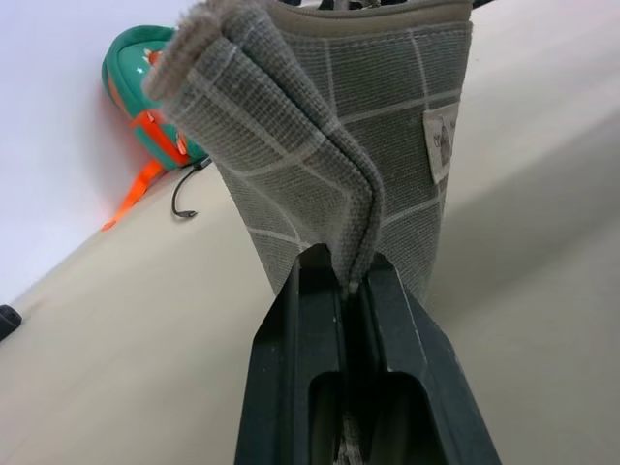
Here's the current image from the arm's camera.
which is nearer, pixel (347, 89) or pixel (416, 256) pixel (347, 89)
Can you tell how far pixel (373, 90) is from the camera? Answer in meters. 0.106 meters
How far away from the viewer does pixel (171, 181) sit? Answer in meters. 0.696 meters
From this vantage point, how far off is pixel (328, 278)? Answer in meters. 0.067 meters
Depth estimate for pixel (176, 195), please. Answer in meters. 0.591 meters
